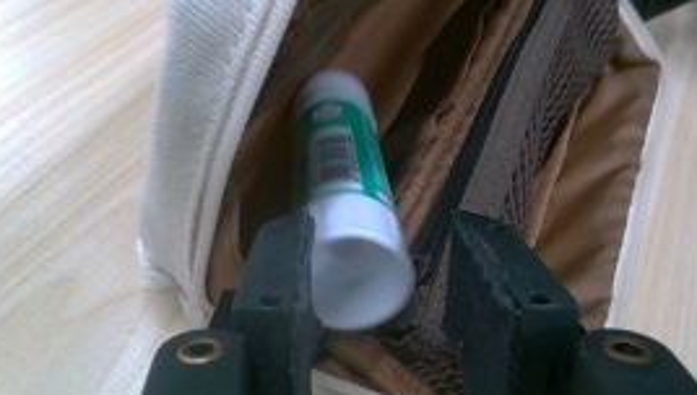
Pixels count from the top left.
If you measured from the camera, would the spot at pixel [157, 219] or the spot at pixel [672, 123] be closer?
the spot at pixel [157, 219]
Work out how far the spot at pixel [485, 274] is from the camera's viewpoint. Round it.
about 3 inches
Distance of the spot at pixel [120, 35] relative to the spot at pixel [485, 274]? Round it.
about 8 inches
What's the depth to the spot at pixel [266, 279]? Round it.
about 3 inches
